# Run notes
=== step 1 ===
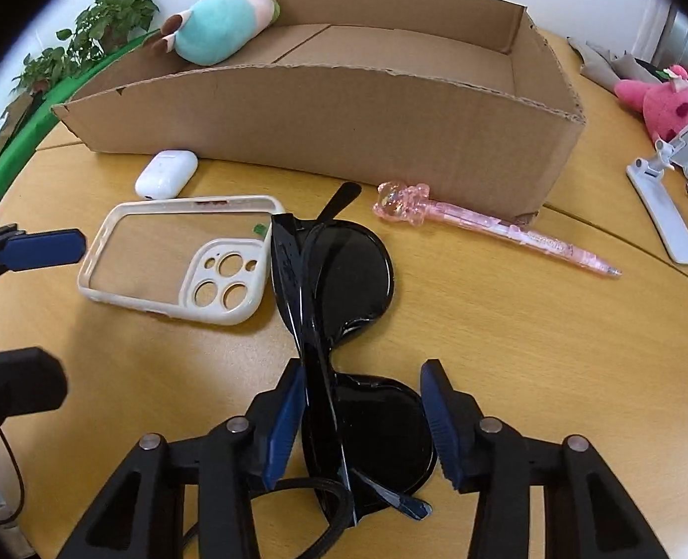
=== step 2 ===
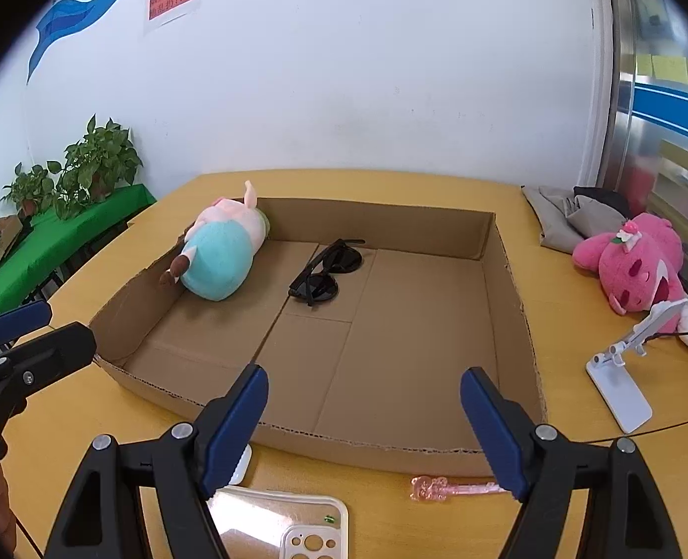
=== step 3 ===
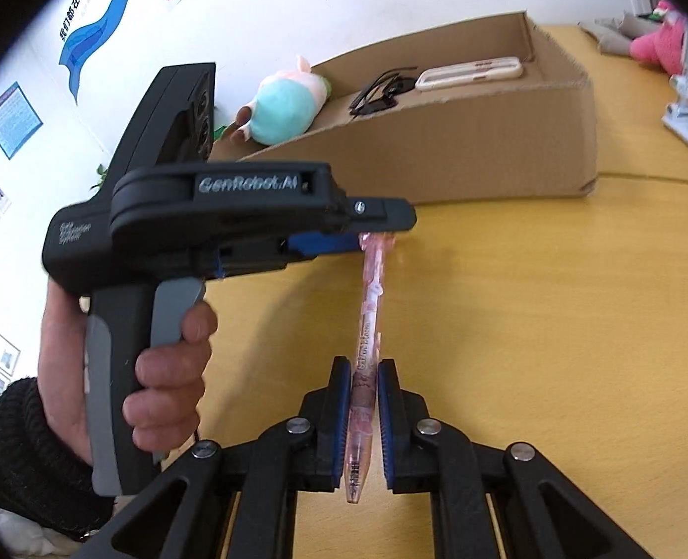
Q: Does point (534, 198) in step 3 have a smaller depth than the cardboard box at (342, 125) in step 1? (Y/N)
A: N
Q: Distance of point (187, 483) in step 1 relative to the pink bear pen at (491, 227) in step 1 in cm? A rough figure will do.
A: Approx. 17 cm
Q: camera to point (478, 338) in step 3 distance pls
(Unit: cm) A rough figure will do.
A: Approx. 14 cm
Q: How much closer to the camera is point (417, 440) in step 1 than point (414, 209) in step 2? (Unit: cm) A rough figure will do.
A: 32 cm
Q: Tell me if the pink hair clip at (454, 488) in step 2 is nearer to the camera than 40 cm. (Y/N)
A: Y
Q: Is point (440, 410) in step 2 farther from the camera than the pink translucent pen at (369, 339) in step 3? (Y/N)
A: Y
